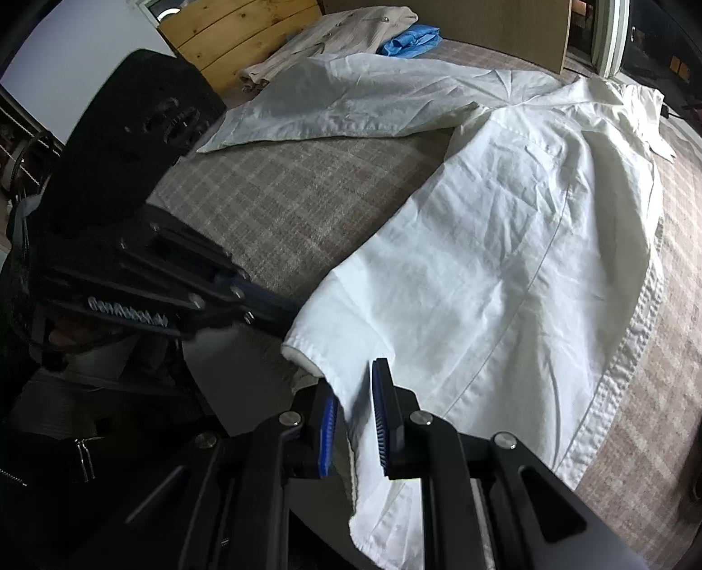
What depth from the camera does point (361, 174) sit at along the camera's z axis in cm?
27.2

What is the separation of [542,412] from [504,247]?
0.130 meters

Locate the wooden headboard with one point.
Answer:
[237,27]

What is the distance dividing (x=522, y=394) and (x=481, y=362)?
0.040 metres

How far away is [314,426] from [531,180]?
0.257m

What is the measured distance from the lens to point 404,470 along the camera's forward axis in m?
0.067

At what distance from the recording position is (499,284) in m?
0.191

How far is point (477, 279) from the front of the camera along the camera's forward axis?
0.198 metres

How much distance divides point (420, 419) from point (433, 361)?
0.359 ft

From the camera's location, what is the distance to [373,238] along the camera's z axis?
22.2 cm

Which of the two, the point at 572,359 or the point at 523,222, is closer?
the point at 572,359

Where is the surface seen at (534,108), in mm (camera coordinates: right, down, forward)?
(216, -212, 226)

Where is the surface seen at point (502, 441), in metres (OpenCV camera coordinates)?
(0.048, 0.049, 0.068)

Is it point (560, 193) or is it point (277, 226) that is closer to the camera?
point (560, 193)

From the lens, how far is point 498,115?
22.0 cm

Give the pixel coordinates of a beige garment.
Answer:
[345,33]

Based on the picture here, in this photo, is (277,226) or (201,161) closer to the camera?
(277,226)

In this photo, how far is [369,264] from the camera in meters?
0.215

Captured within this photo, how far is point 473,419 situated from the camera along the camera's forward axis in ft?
0.529
